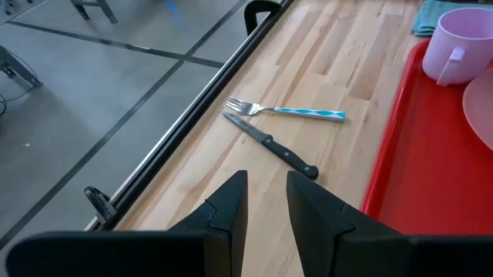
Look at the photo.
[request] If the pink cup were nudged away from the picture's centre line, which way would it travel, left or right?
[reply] right
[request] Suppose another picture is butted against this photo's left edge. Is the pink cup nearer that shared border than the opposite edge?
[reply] no
